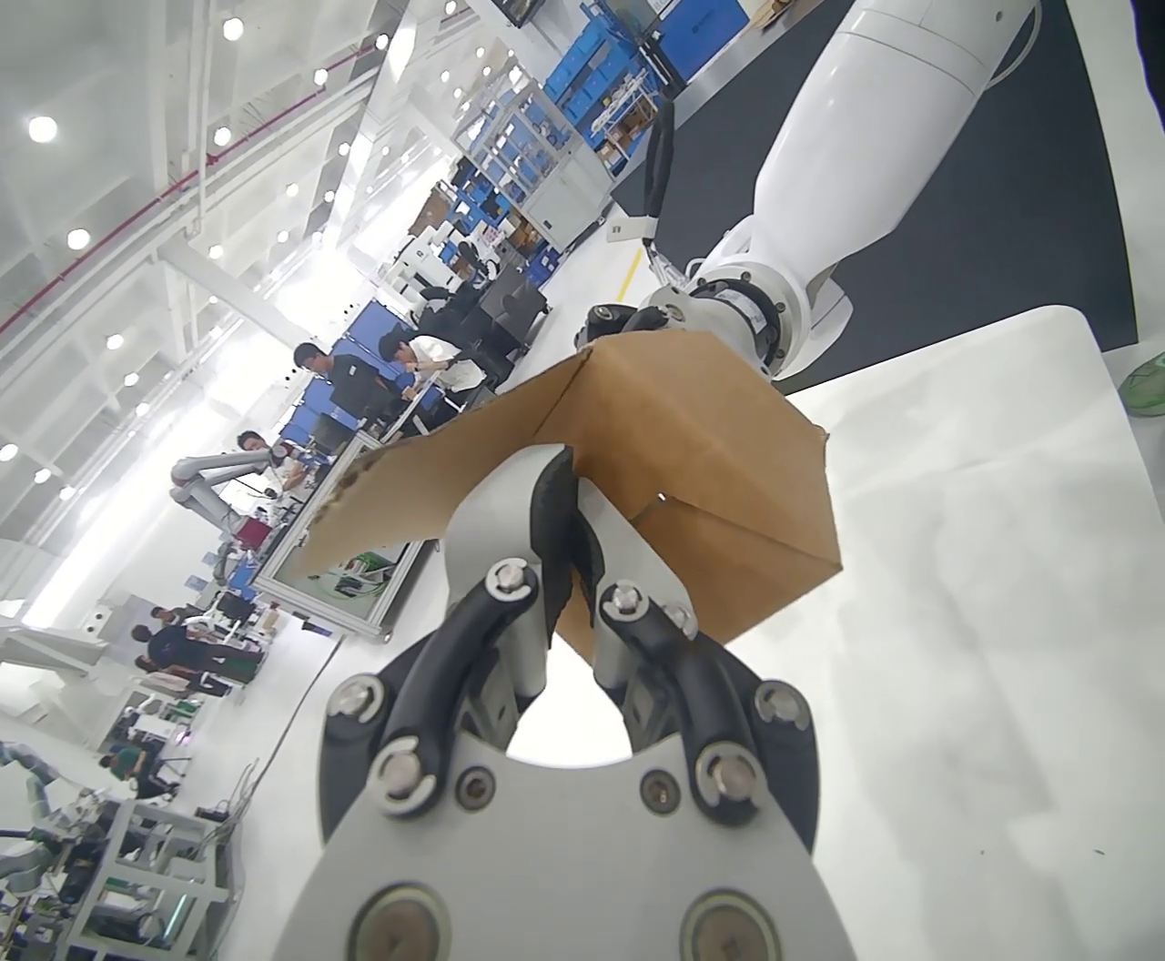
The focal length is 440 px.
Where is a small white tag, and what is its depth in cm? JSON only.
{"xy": [624, 228], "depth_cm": 22.9}
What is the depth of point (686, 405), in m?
0.111
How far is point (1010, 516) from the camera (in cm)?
28.8
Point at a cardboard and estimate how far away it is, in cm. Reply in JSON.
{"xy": [657, 411], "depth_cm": 10.8}
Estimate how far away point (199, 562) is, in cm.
579.2
